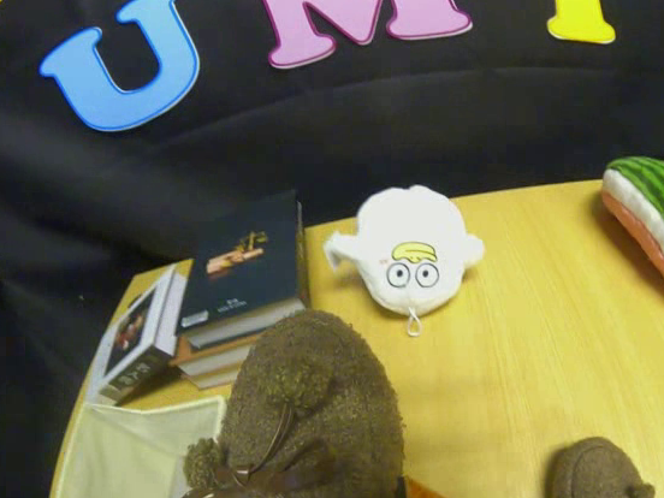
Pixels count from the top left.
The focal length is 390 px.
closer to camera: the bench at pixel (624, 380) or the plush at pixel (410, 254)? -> the bench
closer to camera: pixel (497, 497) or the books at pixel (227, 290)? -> pixel (497, 497)
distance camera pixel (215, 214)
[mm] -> 805 mm.
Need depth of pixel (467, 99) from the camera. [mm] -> Looks like 659 mm.
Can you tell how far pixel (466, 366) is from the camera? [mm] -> Pixel (466, 366) sits about 398 mm away.
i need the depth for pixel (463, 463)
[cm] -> 30.4 cm or so.
